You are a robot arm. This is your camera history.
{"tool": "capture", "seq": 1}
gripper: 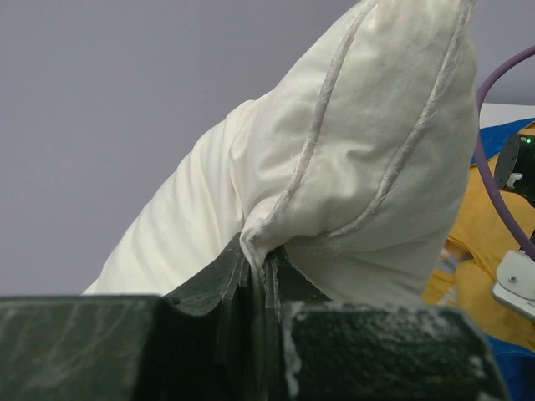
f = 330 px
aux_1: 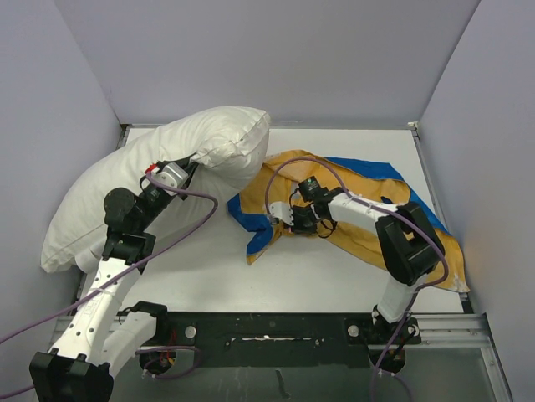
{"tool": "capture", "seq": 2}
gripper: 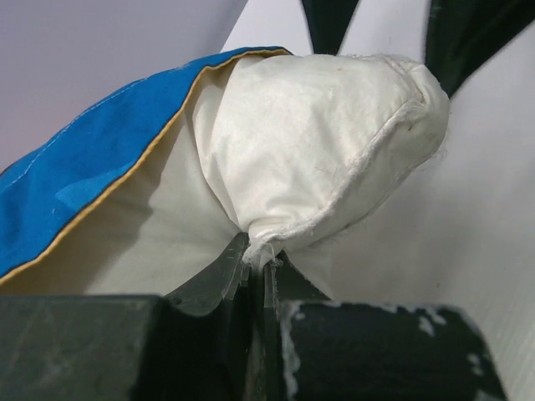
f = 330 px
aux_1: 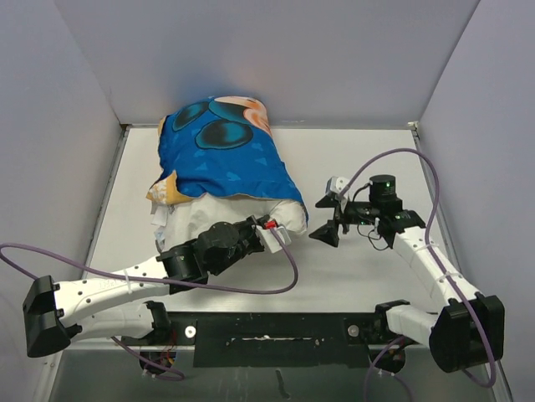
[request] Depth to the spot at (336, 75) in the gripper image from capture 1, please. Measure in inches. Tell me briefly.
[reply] Close to 4.2 inches.
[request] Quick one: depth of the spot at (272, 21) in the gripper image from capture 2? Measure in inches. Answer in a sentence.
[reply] That's 24.0 inches.
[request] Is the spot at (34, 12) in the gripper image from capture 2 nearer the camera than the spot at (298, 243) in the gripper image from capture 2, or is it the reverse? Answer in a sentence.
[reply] The spot at (298, 243) in the gripper image from capture 2 sits closer.
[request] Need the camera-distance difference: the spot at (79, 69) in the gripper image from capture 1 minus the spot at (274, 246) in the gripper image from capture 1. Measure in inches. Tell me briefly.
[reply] Looks like 14.5 inches.
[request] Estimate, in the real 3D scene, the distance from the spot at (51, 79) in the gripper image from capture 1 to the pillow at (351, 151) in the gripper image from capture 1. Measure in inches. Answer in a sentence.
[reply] It comes to 21.2 inches.
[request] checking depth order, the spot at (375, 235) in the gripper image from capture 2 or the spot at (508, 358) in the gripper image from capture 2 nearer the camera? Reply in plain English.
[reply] Looks like the spot at (508, 358) in the gripper image from capture 2.
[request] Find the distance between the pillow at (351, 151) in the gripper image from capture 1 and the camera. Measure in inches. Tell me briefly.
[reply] Roughly 4.4 inches from the viewpoint.
